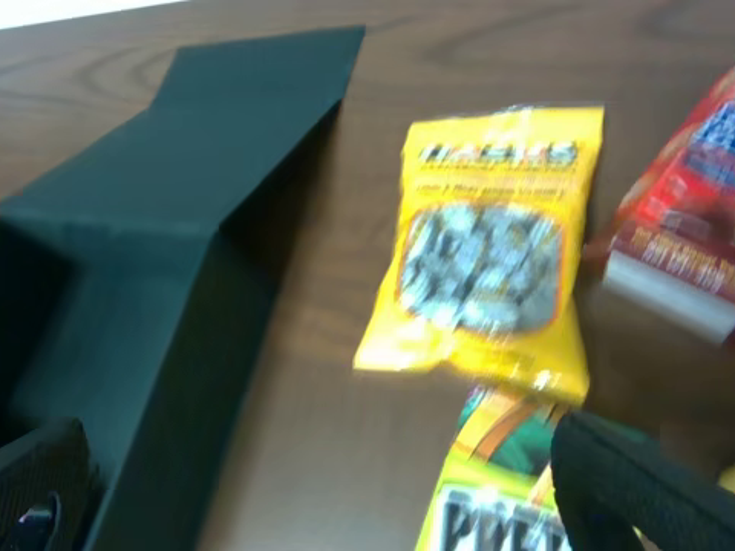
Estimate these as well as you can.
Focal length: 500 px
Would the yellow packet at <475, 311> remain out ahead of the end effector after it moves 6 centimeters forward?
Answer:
Yes.
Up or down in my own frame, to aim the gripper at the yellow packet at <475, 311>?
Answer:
Down.
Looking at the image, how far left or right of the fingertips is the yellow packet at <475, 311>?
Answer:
Right: 7.9 centimeters.
